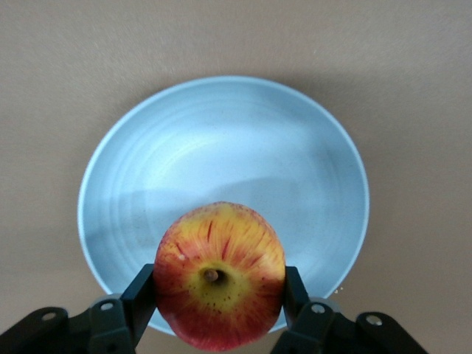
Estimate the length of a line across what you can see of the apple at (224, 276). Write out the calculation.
Actual size ≈ 6.3 cm
Edge pixels: (153, 276), (284, 276)
Apparent size = 284 - 153 = 131 px
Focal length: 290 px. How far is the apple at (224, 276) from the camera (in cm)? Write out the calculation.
Depth = focal length · actual size / apparent size = 290 · 6.3 / 131 = 13.9 cm
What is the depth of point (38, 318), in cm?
10.0
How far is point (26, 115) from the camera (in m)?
0.187
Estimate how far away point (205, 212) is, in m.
0.141
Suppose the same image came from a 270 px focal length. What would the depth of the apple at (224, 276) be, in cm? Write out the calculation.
Depth = focal length · actual size / apparent size = 270 · 6.3 / 131 = 13.0 cm
